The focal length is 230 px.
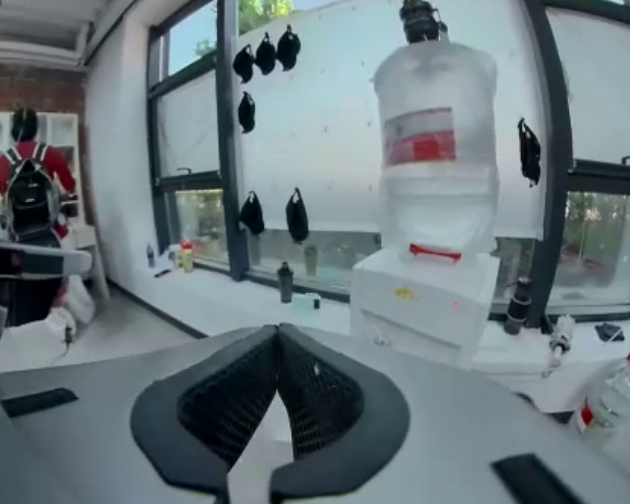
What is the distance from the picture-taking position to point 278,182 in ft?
4.138

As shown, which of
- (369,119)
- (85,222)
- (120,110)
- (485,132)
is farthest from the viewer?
(85,222)

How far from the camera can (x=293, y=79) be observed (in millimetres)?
1026

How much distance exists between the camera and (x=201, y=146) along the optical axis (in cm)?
133.6

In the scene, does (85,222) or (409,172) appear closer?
(409,172)

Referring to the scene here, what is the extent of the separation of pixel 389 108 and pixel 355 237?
799mm

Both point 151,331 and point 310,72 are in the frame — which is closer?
point 310,72

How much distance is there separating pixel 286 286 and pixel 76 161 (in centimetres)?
248.2

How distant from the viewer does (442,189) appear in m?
0.403

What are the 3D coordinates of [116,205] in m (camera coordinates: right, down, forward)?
(-1.725, -0.354, 1.524)

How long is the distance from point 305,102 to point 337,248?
2.641 feet

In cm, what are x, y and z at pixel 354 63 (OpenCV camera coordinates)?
(22.7, -91.1, 90.3)

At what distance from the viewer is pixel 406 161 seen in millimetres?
433

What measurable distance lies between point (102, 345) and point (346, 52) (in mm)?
2429

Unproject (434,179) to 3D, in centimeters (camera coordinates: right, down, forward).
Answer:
(23.1, -12.9, 40.5)

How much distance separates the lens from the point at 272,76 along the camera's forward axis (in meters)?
1.054

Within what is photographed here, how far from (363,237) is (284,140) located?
0.682m

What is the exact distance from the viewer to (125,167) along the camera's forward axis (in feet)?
4.504

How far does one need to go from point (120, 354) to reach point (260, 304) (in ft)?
3.510

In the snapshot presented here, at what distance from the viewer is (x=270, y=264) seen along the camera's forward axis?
146.4cm

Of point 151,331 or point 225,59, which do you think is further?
point 151,331

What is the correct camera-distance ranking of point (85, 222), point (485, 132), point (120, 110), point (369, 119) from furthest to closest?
point (85, 222), point (120, 110), point (369, 119), point (485, 132)

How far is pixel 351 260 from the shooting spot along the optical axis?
1247mm
